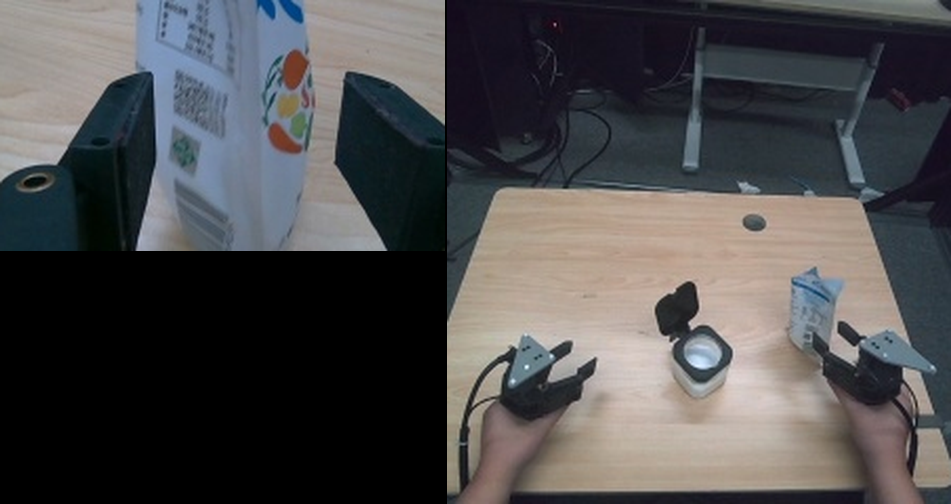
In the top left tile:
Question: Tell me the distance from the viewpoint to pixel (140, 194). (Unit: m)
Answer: 0.087 m

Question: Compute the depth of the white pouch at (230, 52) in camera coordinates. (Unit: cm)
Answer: 9.0 cm

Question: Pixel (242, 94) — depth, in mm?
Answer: 90 mm

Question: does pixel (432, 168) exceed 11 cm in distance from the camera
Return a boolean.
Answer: false

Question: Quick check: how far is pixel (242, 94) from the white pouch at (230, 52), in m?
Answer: 0.009 m

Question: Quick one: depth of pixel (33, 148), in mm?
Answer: 210 mm

